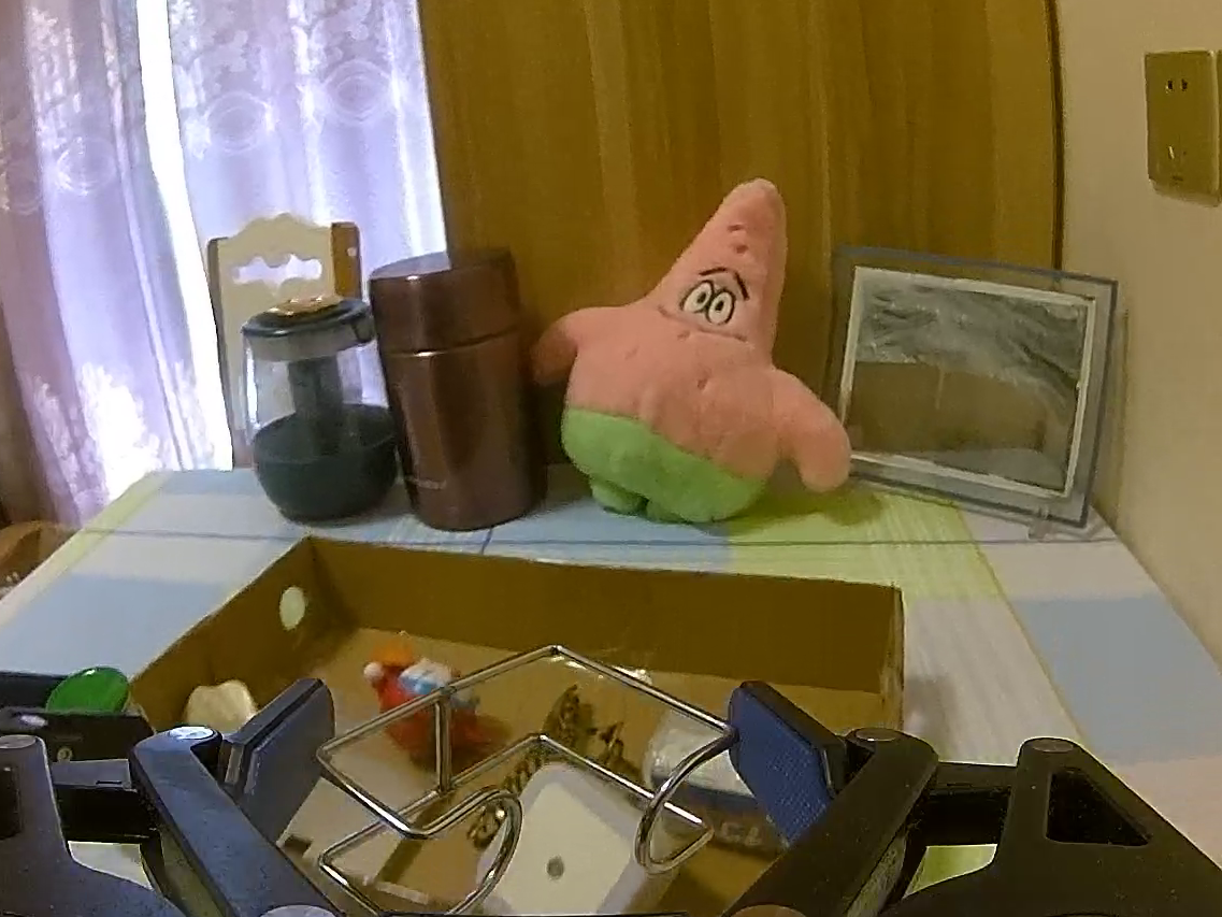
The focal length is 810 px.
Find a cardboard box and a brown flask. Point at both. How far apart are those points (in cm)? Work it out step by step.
Cardboard box: at (704, 632), depth ≈ 39.6 cm
Brown flask: at (447, 312), depth ≈ 53.9 cm
Gap in the image plane ≈ 24.3 cm
Depth gap = 53.9 − 39.6 = 14.3 cm
Distance = √(gap in the image plane² + depth gap²) = √(24.3² + 14.3²) = 28.2 cm
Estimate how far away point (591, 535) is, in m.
0.561
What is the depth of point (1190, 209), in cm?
33.5
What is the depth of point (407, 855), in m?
0.314
